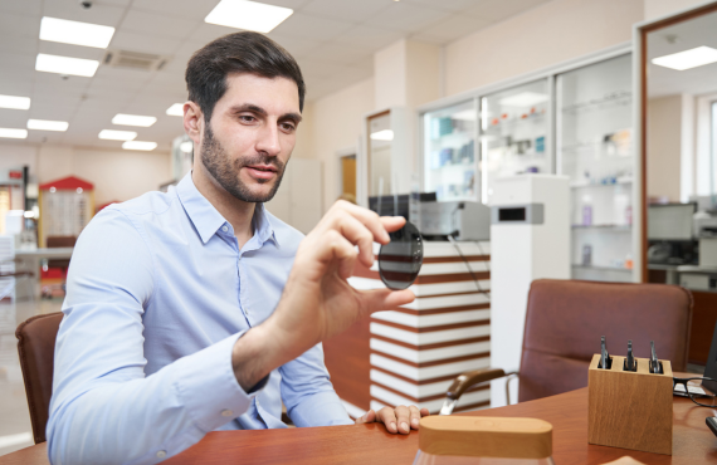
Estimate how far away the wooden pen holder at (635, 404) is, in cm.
80.8
